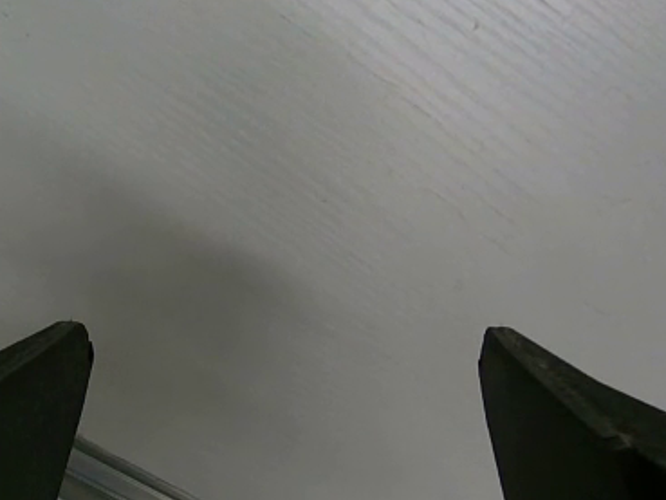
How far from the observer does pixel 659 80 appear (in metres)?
0.255

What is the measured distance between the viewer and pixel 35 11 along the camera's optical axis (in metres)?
0.232

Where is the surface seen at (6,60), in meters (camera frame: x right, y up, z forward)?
(-0.111, 0.064, 0.236)

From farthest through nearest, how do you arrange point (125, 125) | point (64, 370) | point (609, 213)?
point (609, 213)
point (125, 125)
point (64, 370)

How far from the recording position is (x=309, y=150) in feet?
0.827

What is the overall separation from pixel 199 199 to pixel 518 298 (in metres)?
0.126

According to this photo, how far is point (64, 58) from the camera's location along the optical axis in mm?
237

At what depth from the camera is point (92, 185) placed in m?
0.249

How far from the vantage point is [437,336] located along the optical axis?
0.275 meters

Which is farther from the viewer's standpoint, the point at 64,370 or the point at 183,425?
the point at 183,425

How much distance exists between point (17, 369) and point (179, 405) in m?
0.168

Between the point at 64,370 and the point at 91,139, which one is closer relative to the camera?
the point at 64,370

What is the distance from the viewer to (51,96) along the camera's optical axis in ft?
0.787

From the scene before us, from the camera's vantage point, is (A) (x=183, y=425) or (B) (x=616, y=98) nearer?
(B) (x=616, y=98)

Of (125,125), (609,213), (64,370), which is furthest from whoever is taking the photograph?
(609,213)

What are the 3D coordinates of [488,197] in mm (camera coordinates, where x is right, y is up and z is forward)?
(57, 19, 262)

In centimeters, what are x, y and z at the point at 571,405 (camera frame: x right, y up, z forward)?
(3.4, -2.2, 10.1)

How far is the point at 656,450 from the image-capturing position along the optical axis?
0.083 meters

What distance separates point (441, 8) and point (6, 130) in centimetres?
15.5

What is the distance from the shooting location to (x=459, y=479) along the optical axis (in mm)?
294

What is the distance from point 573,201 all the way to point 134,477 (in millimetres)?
203

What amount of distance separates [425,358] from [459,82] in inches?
4.12

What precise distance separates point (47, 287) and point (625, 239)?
0.711 ft
